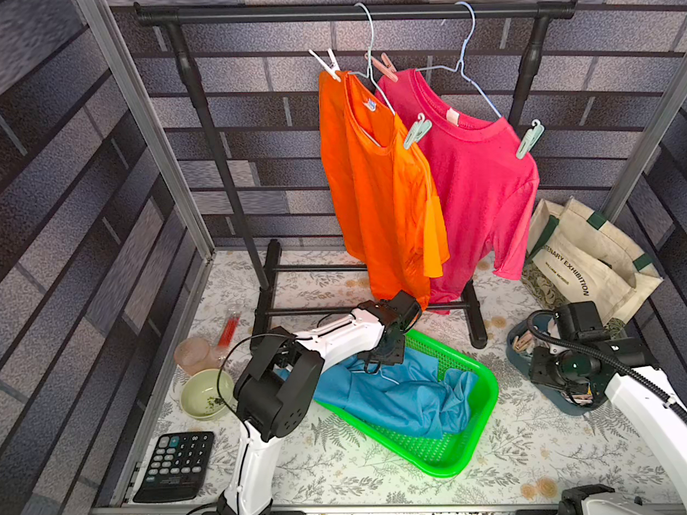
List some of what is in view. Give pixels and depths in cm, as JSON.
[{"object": "black clothes rack", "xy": [471, 289], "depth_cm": 111.3}]
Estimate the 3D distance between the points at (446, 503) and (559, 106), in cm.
91.7
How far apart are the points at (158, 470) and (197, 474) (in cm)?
7.8
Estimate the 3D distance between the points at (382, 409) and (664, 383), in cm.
51.4
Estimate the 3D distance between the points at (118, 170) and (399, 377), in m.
0.772
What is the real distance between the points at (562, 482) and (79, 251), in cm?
104.4
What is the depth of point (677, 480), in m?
0.453
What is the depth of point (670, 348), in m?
0.923
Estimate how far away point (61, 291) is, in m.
0.695
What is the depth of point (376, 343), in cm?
69.9
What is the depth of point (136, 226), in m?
0.916
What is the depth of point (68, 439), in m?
0.717
